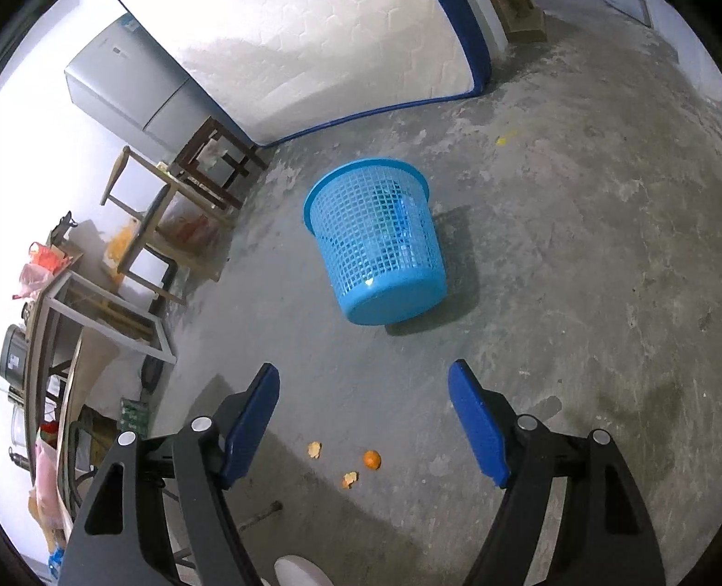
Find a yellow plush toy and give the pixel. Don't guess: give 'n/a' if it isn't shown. n/a
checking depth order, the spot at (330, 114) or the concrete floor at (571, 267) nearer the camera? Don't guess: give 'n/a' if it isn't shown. The concrete floor at (571, 267) is closer.
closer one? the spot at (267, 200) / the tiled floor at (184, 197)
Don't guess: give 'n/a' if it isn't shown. n/a
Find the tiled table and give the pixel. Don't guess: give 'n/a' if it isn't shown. n/a
